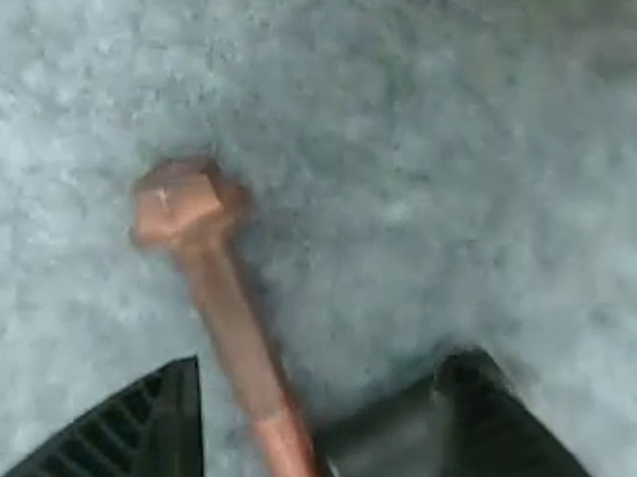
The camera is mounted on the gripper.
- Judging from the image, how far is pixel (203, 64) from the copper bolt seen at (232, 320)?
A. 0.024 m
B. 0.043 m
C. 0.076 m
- B
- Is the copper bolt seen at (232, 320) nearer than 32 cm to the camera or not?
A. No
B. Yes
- B
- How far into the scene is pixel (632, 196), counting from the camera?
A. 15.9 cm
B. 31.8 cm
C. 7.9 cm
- A
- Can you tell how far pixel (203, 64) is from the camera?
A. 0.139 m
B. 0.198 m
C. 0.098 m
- A
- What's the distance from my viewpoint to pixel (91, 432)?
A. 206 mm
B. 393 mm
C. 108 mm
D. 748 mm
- C
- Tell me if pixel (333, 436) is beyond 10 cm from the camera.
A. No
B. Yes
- B
